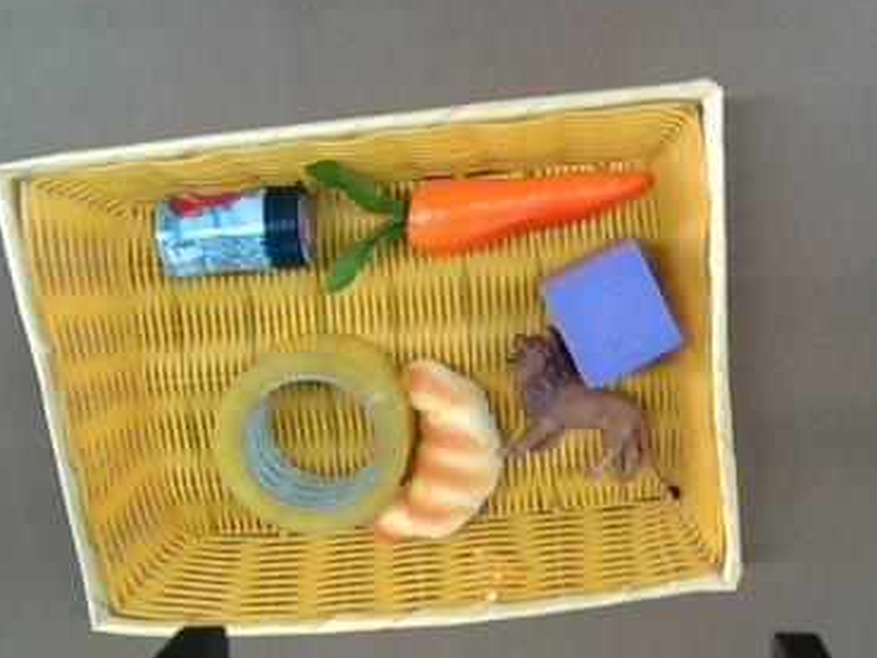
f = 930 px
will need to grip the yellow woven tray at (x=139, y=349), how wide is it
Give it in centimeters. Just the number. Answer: 38.5
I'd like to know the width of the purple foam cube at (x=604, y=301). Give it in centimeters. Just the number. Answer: 5.8
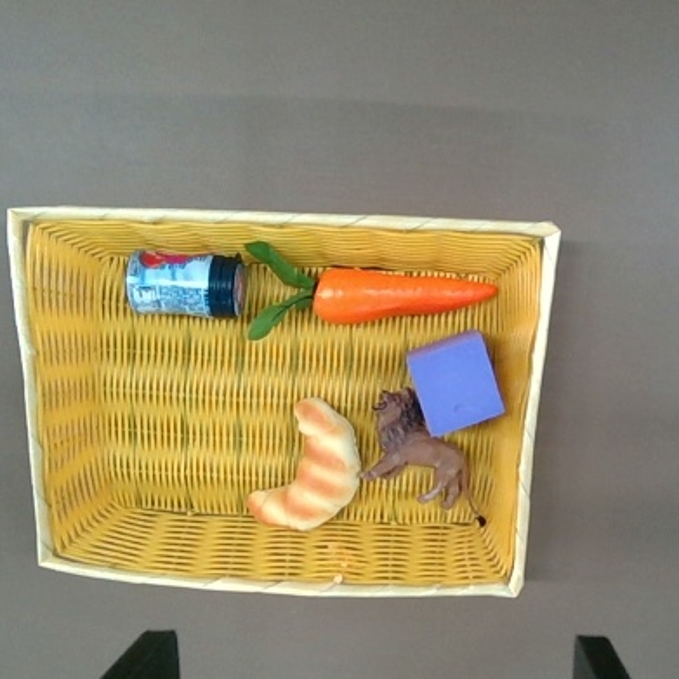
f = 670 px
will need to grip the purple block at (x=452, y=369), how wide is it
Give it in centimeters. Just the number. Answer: 5.8
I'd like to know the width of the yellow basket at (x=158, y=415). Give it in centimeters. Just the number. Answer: 38.3
